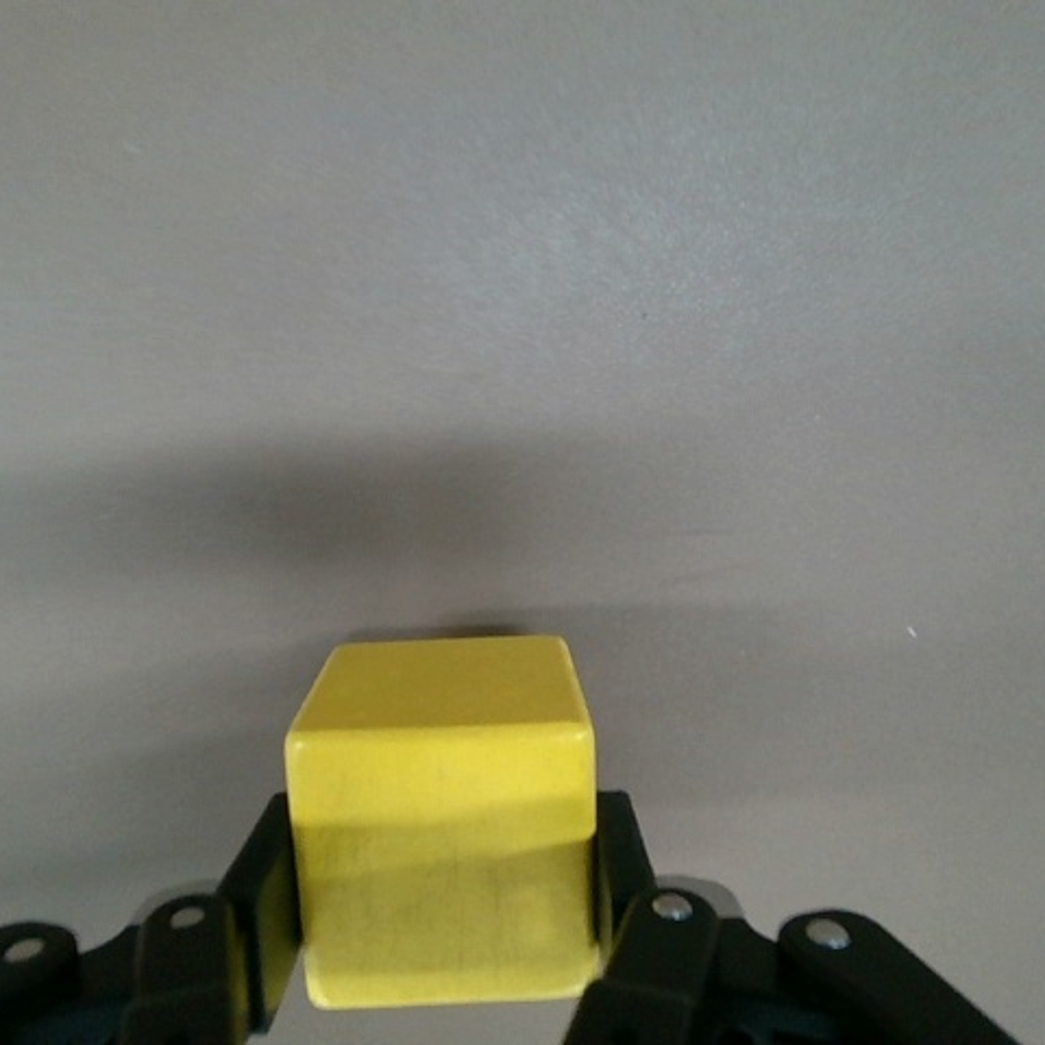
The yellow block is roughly 1.9 in across.
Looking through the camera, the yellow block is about 5.3 in away.
